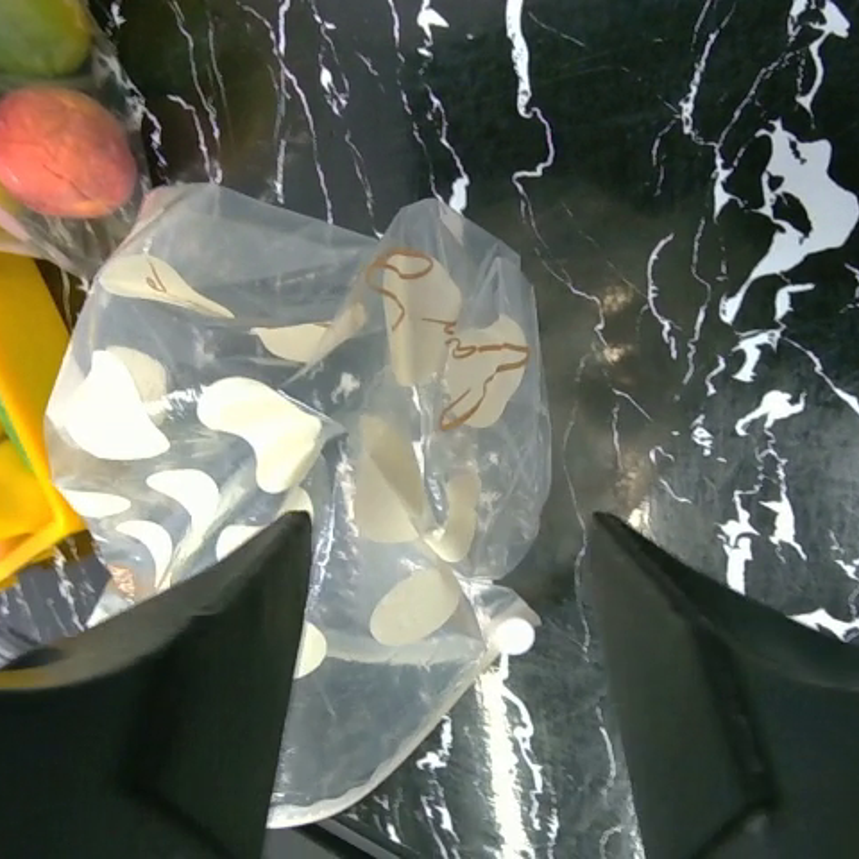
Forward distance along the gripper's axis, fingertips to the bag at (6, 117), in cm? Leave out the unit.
25.5

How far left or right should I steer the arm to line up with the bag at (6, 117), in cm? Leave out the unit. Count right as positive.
-21.6

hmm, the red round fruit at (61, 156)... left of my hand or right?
left

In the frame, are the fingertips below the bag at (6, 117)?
yes

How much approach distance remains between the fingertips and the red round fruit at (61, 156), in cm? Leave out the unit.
24.7

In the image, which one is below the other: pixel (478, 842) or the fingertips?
pixel (478, 842)

